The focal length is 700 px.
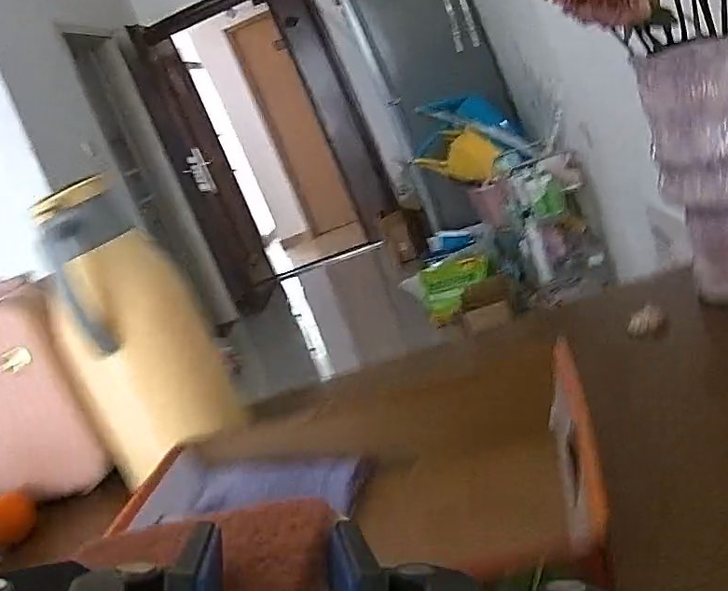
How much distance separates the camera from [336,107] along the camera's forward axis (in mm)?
4757

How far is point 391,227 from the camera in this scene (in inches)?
169.73

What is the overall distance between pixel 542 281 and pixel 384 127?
2680 mm

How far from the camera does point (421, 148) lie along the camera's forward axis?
3.10 meters

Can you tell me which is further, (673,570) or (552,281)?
(552,281)

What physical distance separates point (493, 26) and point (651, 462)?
2.71 meters

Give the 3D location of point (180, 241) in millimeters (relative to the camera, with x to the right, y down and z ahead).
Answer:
(-1116, -340, 4152)

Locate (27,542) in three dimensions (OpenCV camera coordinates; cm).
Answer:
(-35.7, 26.1, 64.5)

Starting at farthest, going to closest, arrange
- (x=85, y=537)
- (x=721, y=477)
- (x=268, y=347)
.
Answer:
1. (x=268, y=347)
2. (x=85, y=537)
3. (x=721, y=477)

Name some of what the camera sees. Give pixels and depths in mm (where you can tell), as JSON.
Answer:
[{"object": "box", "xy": [579, 478]}, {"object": "orange fruit", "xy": [8, 515], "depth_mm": 646}]

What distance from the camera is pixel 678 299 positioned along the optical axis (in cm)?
65.7

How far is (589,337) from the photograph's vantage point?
0.65 metres

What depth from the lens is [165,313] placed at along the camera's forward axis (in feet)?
2.07

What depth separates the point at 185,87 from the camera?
4577 millimetres

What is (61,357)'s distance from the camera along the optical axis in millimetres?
677

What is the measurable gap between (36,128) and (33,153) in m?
0.18

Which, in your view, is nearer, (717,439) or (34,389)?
(717,439)

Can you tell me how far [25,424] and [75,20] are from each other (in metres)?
3.61
